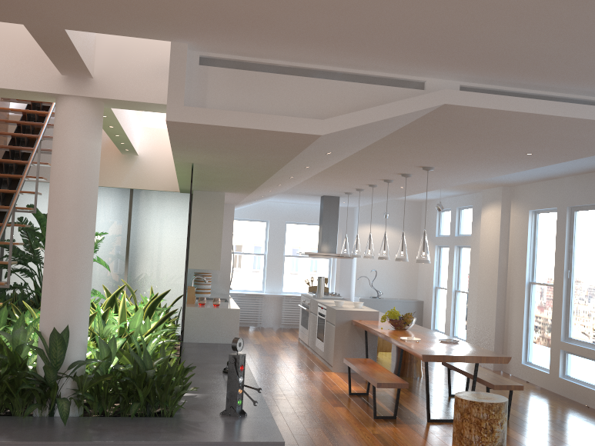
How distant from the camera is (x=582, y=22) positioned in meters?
3.05

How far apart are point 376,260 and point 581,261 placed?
5.84m

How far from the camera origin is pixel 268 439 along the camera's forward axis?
439cm

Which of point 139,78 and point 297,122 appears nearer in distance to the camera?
point 297,122

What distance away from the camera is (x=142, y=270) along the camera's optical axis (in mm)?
9130

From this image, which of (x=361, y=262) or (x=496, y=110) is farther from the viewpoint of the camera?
(x=361, y=262)

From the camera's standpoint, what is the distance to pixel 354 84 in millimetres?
4109

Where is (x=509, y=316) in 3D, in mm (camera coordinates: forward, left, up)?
(9706, -3059, -1352)

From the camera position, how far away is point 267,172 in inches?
239

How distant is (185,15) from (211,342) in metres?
5.81

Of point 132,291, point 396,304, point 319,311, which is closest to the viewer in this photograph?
point 132,291

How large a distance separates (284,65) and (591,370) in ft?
18.8

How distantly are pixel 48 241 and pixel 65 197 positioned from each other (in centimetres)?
33

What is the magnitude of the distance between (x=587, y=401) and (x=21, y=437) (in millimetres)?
6103

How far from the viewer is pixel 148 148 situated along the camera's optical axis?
29.9ft

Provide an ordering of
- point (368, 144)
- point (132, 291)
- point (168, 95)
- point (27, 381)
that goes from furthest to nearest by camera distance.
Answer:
point (132, 291)
point (368, 144)
point (27, 381)
point (168, 95)

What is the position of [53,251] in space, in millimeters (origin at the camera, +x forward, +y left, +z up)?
(4801, 1678, -199)

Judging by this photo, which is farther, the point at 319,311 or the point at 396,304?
the point at 396,304

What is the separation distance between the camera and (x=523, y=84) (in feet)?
13.7

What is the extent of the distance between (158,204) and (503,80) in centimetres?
598

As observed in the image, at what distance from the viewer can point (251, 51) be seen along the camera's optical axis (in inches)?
153

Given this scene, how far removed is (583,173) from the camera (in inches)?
314

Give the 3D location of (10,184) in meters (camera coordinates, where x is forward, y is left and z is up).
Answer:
(7.05, 2.89, 0.38)
